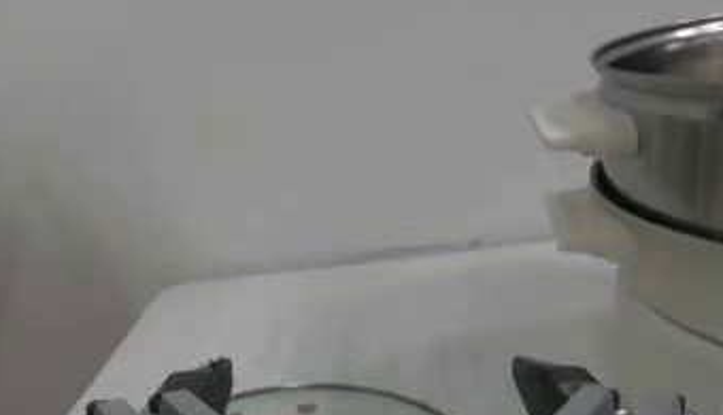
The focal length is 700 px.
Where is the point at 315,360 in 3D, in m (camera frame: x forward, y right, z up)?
(0.567, -0.038, -0.124)

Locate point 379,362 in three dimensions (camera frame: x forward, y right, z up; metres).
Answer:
(0.549, 0.013, -0.122)

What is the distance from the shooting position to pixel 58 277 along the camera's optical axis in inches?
30.61

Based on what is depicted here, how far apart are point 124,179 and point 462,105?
0.362 m

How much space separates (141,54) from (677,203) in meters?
0.538

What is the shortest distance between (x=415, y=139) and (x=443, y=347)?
233 millimetres

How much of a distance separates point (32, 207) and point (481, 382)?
52.7cm

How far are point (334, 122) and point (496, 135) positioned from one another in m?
0.161

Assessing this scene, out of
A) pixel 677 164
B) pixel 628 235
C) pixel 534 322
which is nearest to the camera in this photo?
pixel 677 164

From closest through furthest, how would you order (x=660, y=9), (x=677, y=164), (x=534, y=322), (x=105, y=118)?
(x=677, y=164) < (x=534, y=322) < (x=660, y=9) < (x=105, y=118)

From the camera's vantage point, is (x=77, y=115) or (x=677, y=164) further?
(x=77, y=115)

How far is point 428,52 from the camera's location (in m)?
0.677

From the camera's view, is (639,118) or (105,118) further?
(105,118)

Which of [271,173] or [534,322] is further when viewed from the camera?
[271,173]

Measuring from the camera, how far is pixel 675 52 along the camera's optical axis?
45.8 cm

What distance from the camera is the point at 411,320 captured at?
607mm

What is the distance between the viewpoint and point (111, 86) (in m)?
0.706

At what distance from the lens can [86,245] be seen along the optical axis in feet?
2.505

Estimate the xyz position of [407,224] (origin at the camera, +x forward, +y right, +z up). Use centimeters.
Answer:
(73.5, 4.7, -1.8)

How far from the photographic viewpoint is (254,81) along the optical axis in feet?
2.284

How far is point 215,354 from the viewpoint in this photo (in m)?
0.598

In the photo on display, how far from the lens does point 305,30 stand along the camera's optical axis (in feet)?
2.223

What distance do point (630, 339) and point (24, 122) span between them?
0.623 metres
